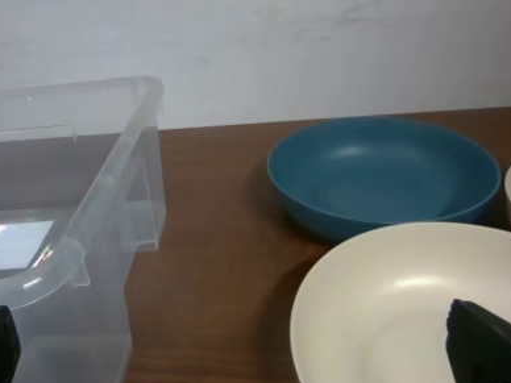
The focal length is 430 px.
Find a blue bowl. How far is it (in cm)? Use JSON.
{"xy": [366, 173], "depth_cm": 46.8}
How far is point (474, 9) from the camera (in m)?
0.538
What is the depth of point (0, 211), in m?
0.469
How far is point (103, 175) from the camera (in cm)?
24.0
